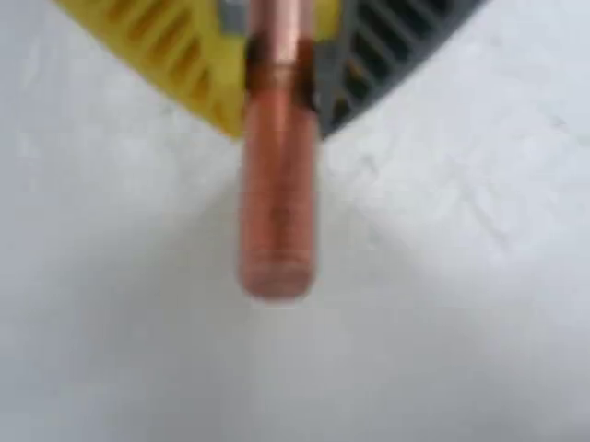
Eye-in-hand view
What depth would a depth sensor at the camera report for pixel (177, 115)?
Answer:
5.0 in.
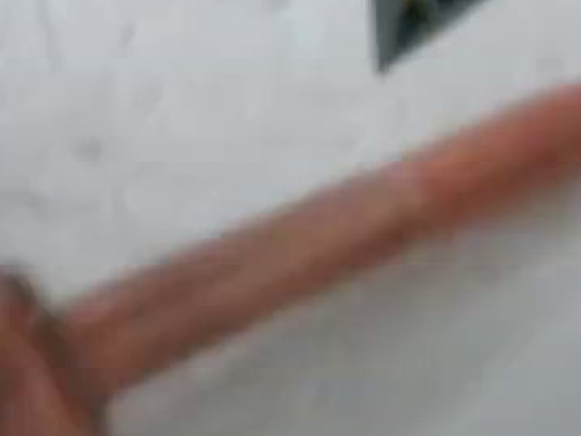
What depth would a depth sensor at the camera report for pixel (530, 142)?
Answer:
5.3 in.
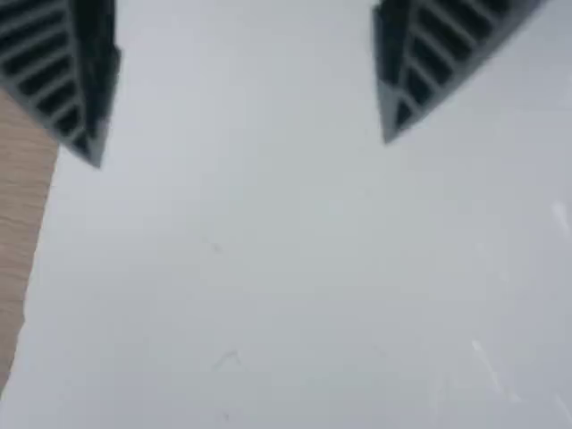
What depth would a depth sensor at the camera report for pixel (14, 398)?
Answer:
7.0 in.
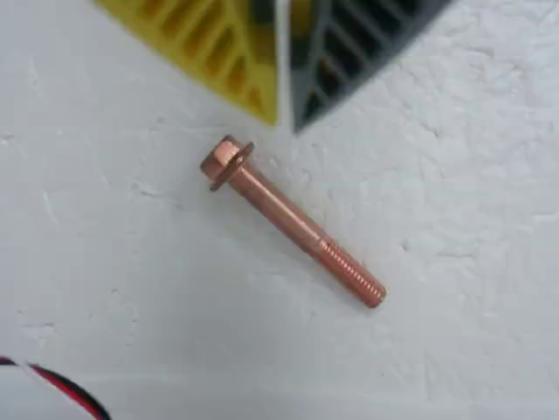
What depth would a depth sensor at the camera report for pixel (557, 126)?
Answer:
7.6 in.
